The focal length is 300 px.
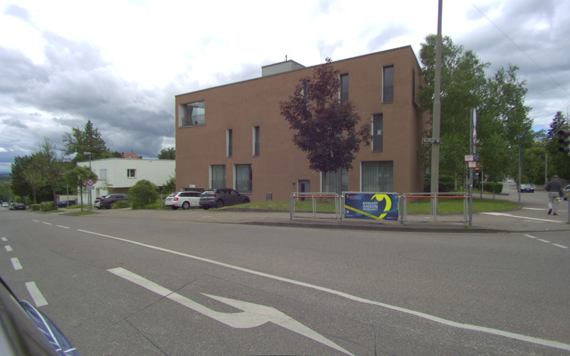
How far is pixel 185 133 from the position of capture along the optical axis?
1207 inches

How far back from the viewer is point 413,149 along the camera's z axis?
67.3 ft

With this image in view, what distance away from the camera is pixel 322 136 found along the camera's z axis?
52.9 feet

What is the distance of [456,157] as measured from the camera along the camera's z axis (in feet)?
58.3

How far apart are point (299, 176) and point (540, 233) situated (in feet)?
53.1

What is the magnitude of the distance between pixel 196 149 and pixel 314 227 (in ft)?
71.6

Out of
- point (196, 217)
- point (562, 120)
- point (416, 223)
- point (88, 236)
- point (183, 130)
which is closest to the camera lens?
point (416, 223)

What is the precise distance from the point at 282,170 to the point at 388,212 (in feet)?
48.8

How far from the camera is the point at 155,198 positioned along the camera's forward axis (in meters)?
30.3

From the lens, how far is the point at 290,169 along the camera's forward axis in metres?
24.0

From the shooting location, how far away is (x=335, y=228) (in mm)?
10266

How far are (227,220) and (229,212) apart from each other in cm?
384

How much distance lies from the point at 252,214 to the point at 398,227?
854 centimetres

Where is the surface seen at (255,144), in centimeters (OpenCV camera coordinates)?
(-223, -284, 2627)

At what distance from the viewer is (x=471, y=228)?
8.97m

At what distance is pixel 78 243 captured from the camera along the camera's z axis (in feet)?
29.3

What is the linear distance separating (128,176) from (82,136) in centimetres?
3568

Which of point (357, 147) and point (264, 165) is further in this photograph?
point (264, 165)

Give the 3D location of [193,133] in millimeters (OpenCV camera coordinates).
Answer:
(-8822, -4314, 29988)

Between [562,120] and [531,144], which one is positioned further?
[562,120]

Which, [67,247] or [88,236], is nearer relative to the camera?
[67,247]

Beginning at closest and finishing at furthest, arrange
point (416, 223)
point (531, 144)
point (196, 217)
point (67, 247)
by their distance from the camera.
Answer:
point (67, 247), point (416, 223), point (196, 217), point (531, 144)

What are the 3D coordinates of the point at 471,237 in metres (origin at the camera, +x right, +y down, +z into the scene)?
(5.24, 1.63, 8.14)
